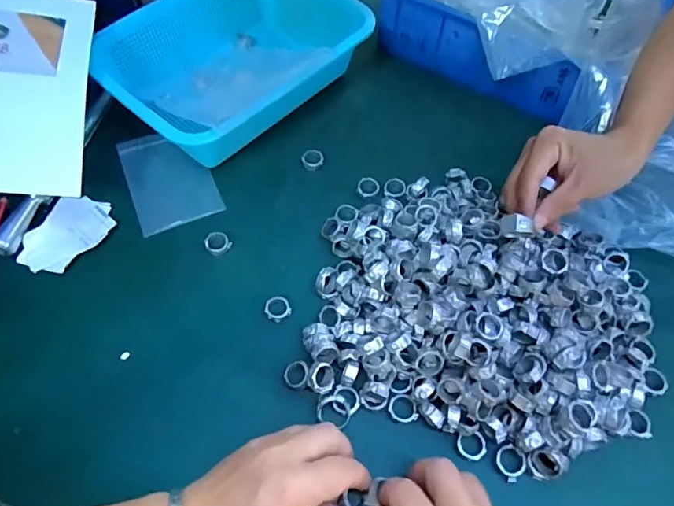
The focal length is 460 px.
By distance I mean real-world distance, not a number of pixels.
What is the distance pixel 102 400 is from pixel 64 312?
8.9 centimetres

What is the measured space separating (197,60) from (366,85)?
0.20 metres

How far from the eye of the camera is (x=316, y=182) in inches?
18.65

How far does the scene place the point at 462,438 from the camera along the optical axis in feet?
1.15

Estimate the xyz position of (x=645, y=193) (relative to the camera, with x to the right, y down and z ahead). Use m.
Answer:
(0.299, -0.058, 0.451)

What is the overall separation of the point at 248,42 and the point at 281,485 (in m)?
0.49

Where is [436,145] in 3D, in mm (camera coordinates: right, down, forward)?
(118, -127, 551)

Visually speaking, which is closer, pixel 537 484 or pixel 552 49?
pixel 537 484

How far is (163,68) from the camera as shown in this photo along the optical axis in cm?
50.2

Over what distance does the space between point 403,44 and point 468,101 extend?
11.0 cm

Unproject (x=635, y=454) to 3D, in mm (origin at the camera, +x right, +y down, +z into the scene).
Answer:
(227, 153, 352)

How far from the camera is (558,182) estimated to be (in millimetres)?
366

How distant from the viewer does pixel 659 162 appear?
43.2 centimetres

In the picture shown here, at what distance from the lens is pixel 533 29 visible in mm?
422

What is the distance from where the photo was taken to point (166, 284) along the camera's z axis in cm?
41.3

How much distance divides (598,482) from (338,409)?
0.20 m

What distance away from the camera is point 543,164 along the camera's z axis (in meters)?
0.36

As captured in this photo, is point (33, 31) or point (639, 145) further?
point (33, 31)

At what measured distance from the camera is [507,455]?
13.59 inches

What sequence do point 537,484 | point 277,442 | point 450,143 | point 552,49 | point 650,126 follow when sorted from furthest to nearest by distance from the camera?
point 450,143 → point 552,49 → point 650,126 → point 537,484 → point 277,442

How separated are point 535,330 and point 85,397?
1.176 feet

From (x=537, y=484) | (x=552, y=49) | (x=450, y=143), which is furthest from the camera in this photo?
(x=450, y=143)

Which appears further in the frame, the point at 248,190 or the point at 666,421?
the point at 248,190
